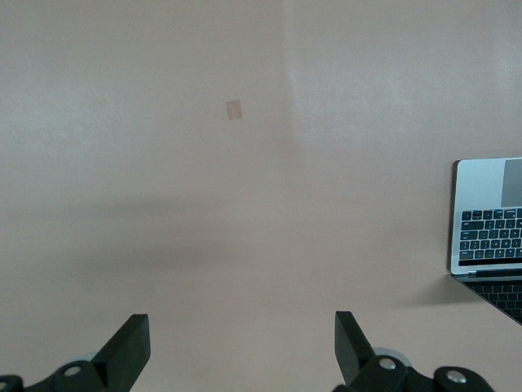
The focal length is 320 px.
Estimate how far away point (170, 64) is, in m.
0.508
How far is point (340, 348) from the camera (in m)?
0.141
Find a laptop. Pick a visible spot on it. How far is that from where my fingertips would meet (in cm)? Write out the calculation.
Where the fingertips would meet: pixel (243, 319), depth ≈ 16.4 cm
Laptop: pixel (486, 220), depth ≈ 56.1 cm
Ahead = object depth - fingertip depth = 56.1 - 16.4 = 39.7 cm
Right of the fingertips ≈ 40.9 cm
Down from the fingertips ≈ -2.6 cm
Total distance = √(ahead² + right² + down²) = √(39.7² + 40.9² + (-2.6)²) = 57.1 cm
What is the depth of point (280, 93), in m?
0.519
